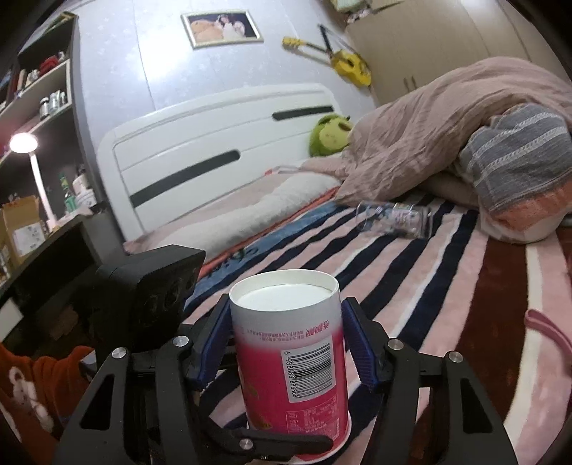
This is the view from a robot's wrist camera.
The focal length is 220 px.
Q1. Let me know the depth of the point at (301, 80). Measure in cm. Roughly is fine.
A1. 123 cm

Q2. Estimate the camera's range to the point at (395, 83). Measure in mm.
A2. 1413 mm

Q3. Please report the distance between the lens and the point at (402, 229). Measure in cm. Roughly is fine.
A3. 35 cm

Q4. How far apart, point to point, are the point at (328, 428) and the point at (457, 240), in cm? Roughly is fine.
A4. 33 cm

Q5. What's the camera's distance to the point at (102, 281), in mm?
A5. 66 mm

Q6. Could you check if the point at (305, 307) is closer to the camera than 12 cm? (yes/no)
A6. yes

